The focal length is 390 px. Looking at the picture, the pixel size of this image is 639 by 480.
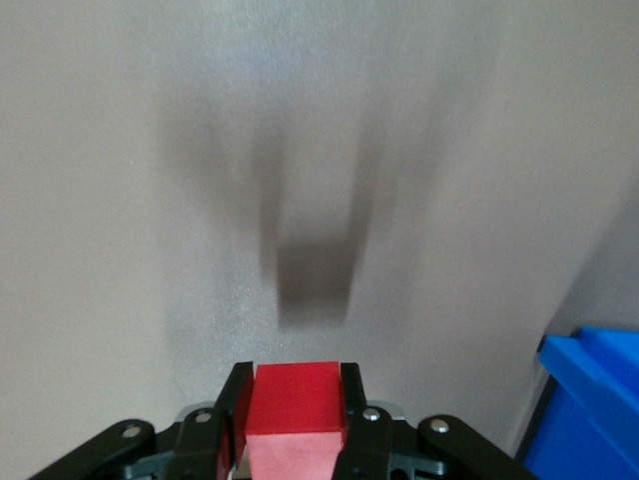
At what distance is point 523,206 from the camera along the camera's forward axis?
194mm

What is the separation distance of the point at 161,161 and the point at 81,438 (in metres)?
0.173

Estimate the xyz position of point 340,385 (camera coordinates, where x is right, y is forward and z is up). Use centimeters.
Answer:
(0.7, 14.7, -5.5)

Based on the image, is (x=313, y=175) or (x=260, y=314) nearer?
(x=313, y=175)

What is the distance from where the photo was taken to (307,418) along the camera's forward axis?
137mm

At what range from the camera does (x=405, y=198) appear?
18.8 centimetres

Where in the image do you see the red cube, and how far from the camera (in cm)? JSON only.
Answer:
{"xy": [295, 405], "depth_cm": 14.2}

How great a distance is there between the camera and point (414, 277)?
203mm

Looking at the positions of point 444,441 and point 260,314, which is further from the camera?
point 260,314

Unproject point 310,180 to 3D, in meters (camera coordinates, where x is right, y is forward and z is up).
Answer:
(-0.005, 0.182, 0.029)

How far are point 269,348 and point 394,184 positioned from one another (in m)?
0.110

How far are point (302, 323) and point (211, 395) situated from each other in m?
0.070

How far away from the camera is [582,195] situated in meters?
0.194

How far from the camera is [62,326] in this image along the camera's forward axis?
19.9 centimetres

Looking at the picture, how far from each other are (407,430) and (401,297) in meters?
0.097

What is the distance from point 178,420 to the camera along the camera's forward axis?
12.3 cm

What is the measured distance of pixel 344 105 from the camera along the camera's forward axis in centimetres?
17.2

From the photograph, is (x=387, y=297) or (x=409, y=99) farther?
(x=387, y=297)
